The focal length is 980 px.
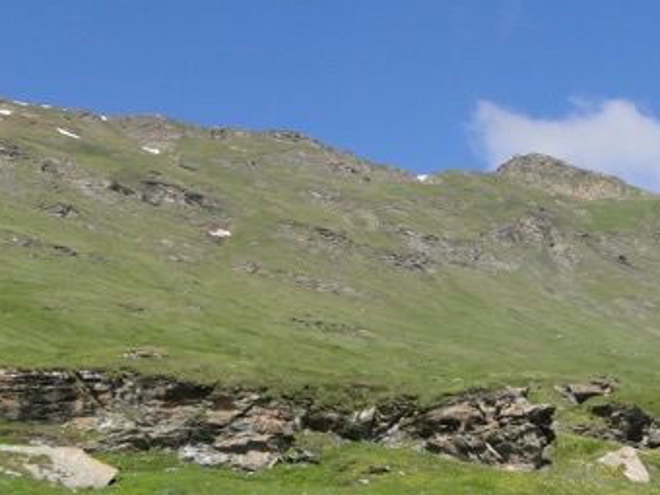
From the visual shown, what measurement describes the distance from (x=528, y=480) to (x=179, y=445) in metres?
28.5

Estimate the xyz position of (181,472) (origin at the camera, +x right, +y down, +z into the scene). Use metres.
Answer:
(-10.52, 16.40, 75.40)

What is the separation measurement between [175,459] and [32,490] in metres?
13.8

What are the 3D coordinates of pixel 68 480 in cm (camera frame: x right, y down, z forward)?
(-1729, 1563, 7061)

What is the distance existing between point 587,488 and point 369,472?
16261mm

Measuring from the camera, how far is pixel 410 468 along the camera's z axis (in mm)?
76436

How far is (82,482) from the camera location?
70371mm

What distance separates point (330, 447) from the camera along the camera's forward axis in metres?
81.5

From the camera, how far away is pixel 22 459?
7367cm

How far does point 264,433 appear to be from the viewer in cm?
8204

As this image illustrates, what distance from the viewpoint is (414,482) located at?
72.8 m

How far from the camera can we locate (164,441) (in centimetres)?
8296

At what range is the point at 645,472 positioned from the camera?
7674 centimetres

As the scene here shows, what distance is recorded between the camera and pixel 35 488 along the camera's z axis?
6842cm

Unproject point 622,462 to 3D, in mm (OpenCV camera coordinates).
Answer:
(23523, 17292, 77765)
